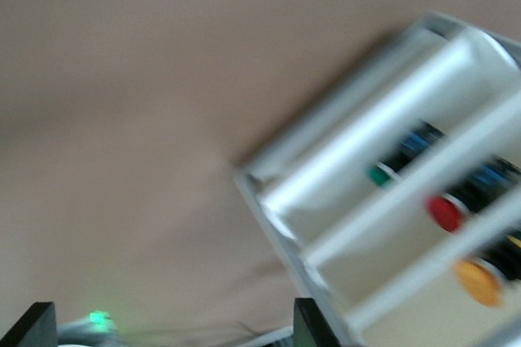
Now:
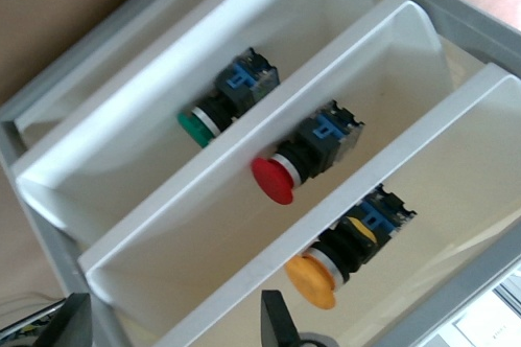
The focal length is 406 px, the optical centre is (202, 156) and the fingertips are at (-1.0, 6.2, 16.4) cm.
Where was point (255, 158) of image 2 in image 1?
[430, 198]
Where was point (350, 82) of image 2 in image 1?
[509, 142]
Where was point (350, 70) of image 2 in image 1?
[507, 132]
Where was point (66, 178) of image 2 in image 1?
[291, 210]
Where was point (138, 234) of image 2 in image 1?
[343, 247]
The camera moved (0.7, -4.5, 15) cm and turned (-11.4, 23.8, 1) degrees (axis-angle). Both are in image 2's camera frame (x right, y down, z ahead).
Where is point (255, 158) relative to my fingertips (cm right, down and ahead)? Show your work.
Match in image 1: (430, 198)
Lens distortion: small
With the camera's turn undone = (430, 198) rotated by (11.4, -23.8, -1) degrees = (241, 114)
Shift in y = 114 - 158 = -44 px
Pixels from centre = 114 - 156 = -42 px
Depth = (focal length * move down - pixels from centre * move ahead) / shift = (406 * (-4.5) - (-42) * 15) / (-44) = (-1827 - (-630)) / (-44) = -1197 / (-44) = 27.2 cm
Right of the camera = (x - centre x) * depth / focal length = (255 - 202) * 27.2 / 406 = 3.6 cm
Down from the camera = (y - centre y) * depth / focal length = (158 - 156) * 27.2 / 406 = 0.1 cm
Offset = (right, down, depth) - fingertips = (3.6, 0.1, 27.2) - (-1.0, 6.2, 16.4) = (4.6, -6.1, 10.8) cm
Would closing now pinch that exact spot? no
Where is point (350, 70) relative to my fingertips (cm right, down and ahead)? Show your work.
Match in image 1: (507, 132)
Lens distortion: too large to triangulate
Depth ≈ 26.2 cm
Right of the camera = (x - centre x) * depth / focal length = (350 - 202) * 26.2 / 406 = 9.6 cm
Down from the camera = (y - centre y) * depth / focal length = (70 - 156) * 26.2 / 406 = -5.5 cm
Offset = (right, down, depth) - fingertips = (9.6, -5.5, 26.2) - (-1.0, 6.2, 16.4) = (10.6, -11.7, 9.8) cm
Would closing now pinch that exact spot? no
